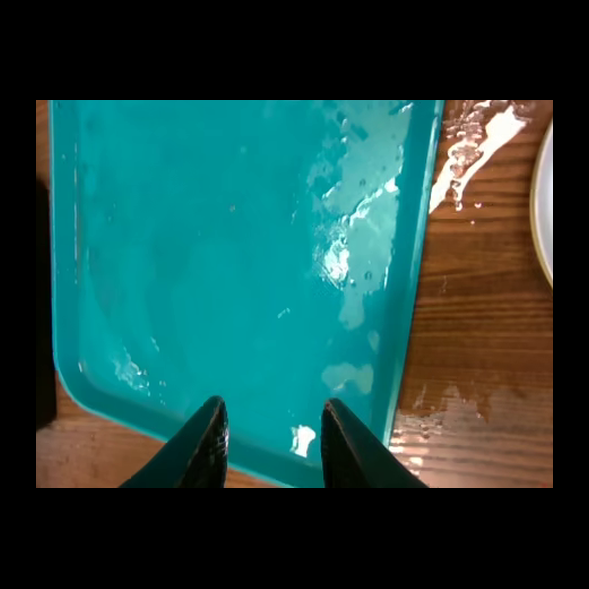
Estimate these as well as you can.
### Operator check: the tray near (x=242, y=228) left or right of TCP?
Left.

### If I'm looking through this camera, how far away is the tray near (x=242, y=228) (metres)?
0.26 m.

